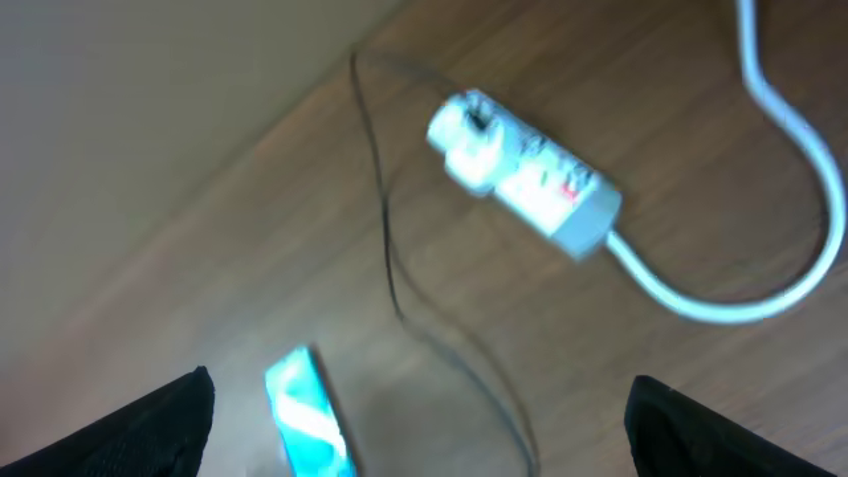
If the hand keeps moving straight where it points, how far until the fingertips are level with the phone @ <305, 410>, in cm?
25.9

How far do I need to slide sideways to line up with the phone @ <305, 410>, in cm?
12.1 to the left

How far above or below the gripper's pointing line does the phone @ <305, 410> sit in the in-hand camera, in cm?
27.8 down

